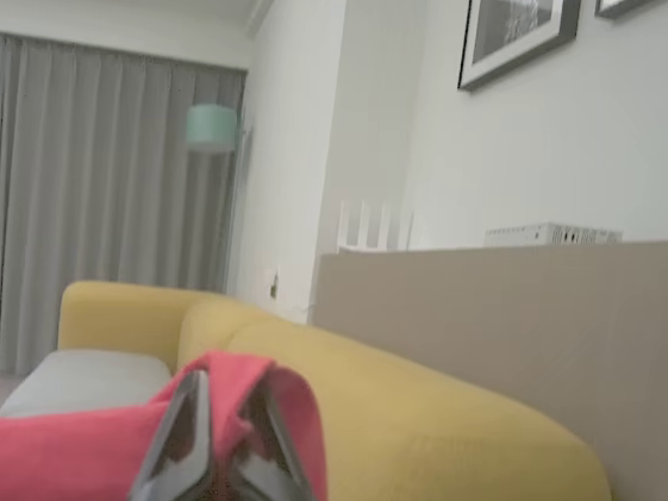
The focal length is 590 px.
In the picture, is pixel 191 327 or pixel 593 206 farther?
pixel 191 327

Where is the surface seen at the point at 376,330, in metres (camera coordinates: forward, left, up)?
(1.434, -0.100, -0.192)

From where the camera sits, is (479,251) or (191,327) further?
(191,327)

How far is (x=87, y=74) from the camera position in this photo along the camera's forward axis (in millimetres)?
3538

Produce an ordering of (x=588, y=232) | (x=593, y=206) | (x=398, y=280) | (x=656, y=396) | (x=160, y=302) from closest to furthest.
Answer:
(x=656, y=396) < (x=588, y=232) < (x=593, y=206) < (x=398, y=280) < (x=160, y=302)

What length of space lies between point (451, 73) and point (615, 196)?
805 mm

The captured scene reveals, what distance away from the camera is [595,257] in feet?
2.720

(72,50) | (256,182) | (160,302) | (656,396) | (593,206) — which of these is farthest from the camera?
(72,50)

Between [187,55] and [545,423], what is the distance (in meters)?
3.508

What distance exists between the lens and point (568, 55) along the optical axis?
1.398m

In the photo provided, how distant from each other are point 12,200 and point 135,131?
2.831 feet

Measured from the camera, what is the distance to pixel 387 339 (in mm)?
1374

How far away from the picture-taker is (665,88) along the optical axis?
1.140 m

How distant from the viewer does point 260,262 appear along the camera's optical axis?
277.6 cm

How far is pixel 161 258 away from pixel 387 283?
250.9 cm

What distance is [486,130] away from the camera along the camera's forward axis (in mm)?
1642

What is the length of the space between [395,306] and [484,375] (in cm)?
37.3

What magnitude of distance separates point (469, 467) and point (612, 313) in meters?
0.292

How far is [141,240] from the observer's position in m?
3.581

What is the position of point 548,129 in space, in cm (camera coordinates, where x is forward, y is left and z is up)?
(141.6, -44.7, 25.1)

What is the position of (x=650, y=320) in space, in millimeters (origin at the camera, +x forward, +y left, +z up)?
(730, -351, -83)

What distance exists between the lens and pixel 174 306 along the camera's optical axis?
274.0cm

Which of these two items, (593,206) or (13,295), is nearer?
(593,206)
